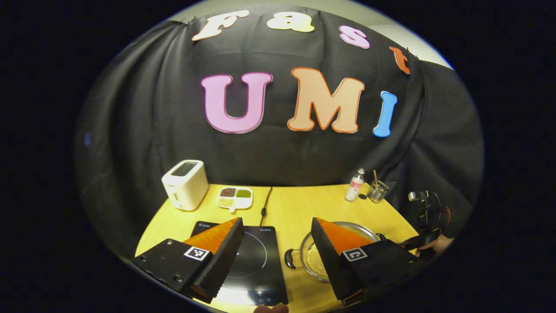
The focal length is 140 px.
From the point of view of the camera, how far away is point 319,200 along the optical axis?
2.008 ft

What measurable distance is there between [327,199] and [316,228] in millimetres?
544

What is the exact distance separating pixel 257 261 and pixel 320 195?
47.8cm

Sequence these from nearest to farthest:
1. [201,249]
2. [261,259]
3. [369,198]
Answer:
[201,249], [261,259], [369,198]

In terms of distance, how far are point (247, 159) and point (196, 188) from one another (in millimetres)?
271

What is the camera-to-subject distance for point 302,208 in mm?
557

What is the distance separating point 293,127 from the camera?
1.835 feet

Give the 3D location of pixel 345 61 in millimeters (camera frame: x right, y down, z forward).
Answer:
(296, -489, 418)

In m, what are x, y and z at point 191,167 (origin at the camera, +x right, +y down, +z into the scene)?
(-0.385, 0.042, 0.526)

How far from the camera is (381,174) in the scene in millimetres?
732

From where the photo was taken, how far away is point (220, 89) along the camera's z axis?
0.464 meters

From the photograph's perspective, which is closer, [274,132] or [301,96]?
[301,96]

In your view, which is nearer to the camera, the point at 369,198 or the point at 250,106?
the point at 250,106

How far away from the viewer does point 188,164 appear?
1.780 feet

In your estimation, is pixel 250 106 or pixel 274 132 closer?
pixel 250 106

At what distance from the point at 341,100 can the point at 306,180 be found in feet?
1.553

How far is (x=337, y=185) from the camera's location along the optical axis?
74.0 cm

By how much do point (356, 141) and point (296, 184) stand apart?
1.304ft

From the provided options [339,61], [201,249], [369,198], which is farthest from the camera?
[369,198]

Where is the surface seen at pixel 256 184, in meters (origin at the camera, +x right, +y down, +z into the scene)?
(-0.115, 0.147, 0.693)

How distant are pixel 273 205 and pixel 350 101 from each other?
2.022 feet

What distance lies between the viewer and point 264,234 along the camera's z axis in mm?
361

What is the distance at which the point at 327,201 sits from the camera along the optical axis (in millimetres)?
603
